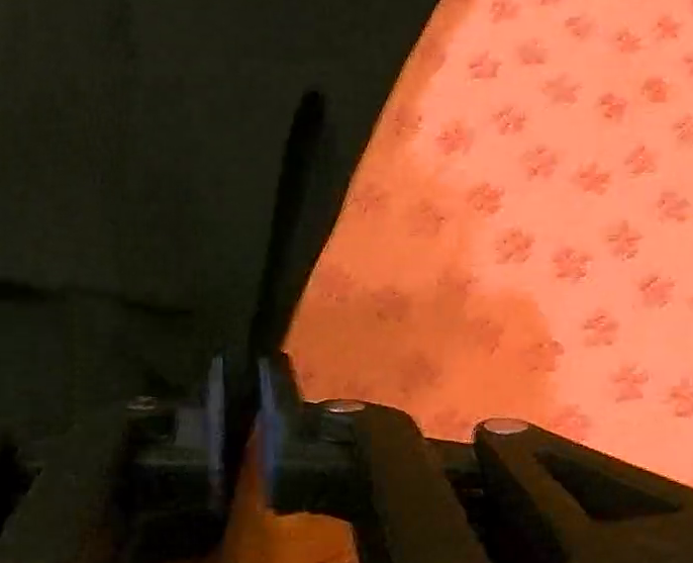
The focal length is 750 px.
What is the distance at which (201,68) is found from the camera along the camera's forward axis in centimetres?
25.2

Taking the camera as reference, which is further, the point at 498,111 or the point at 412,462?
the point at 498,111

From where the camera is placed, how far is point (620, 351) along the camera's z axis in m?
0.213

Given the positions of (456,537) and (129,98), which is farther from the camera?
(129,98)

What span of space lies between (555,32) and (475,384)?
0.423 ft

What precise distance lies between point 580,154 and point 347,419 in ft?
0.543

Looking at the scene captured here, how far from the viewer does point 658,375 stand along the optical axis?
20.9 centimetres

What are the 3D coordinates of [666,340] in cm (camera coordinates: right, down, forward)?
(9.6, 1.9, 21.2)

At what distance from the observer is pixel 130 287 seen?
0.730 ft

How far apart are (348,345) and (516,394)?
0.167ft

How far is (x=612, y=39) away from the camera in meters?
0.251

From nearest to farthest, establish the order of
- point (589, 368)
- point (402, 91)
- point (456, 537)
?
point (456, 537) < point (589, 368) < point (402, 91)

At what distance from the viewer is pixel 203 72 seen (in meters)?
0.251

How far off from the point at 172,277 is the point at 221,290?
0.016 m

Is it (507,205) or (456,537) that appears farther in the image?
(507,205)

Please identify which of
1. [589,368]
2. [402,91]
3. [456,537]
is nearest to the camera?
[456,537]

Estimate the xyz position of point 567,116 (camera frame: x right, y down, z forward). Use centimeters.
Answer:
(7.4, -5.3, 24.1)

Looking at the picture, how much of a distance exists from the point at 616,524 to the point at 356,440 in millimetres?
36

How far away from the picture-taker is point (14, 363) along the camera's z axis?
8.49 inches

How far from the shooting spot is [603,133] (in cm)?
23.8

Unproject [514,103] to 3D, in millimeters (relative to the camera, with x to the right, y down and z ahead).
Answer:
(57, -58, 244)

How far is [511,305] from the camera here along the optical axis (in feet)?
0.722

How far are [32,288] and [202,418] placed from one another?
14.4 cm
